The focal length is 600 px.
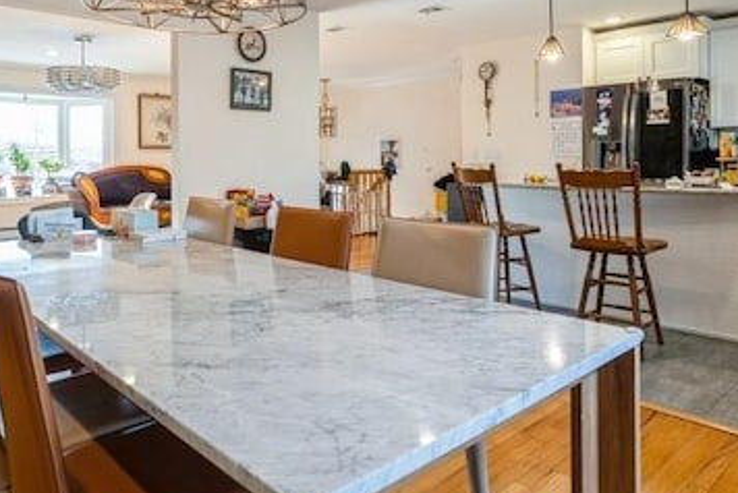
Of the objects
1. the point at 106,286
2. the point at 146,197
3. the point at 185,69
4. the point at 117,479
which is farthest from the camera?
the point at 185,69

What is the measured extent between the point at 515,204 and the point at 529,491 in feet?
8.73

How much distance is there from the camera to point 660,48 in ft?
18.1

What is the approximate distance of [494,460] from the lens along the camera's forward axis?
92.3 inches

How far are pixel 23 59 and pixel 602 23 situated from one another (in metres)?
6.54

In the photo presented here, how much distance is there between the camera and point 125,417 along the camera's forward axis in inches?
57.0

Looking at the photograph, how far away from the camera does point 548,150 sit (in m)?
6.15

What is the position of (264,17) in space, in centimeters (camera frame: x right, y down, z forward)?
(-83, -180, 448)

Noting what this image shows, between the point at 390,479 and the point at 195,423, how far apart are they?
274 millimetres

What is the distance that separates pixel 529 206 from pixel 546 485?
2.53 m

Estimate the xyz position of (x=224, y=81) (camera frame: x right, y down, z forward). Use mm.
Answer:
(-1055, -1202, 4167)

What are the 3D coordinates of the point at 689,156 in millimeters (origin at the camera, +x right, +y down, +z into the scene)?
(2710, -800, 5349)

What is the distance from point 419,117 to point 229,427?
8334 millimetres

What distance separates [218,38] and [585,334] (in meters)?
3.58

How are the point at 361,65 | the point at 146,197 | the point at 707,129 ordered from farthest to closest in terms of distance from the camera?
the point at 361,65 > the point at 707,129 > the point at 146,197

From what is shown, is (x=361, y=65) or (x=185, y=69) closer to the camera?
(x=185, y=69)

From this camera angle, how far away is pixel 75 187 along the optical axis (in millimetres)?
6637

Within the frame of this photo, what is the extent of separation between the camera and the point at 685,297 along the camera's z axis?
386cm

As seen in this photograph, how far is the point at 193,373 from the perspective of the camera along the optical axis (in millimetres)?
1002

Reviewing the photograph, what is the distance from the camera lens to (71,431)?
4.49 feet

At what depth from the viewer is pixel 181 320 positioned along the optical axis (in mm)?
1325

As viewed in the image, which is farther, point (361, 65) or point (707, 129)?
point (361, 65)
